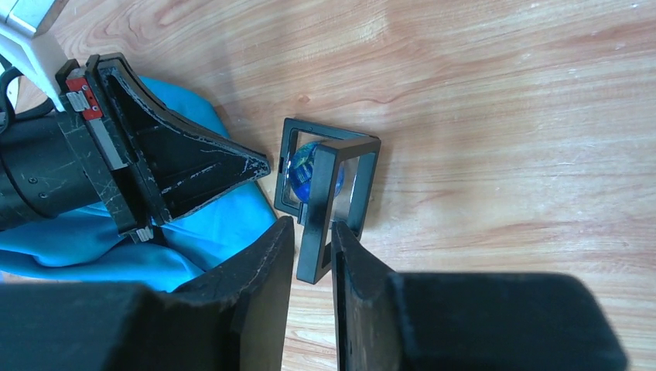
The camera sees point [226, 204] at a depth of 10.4 inches.
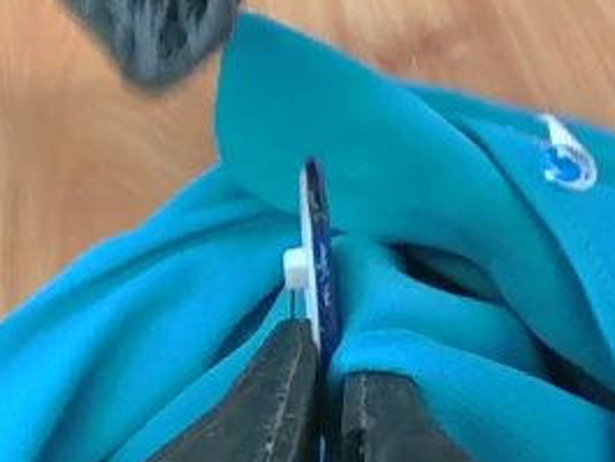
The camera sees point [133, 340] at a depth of 9.3 inches.
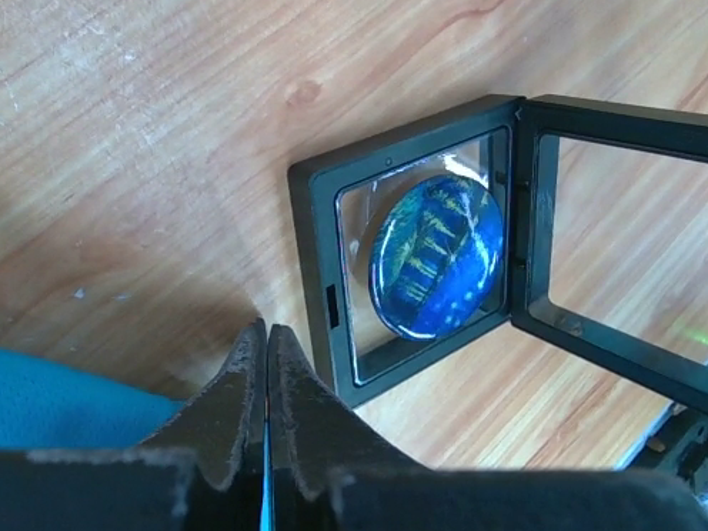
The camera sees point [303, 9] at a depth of 5.1 inches.
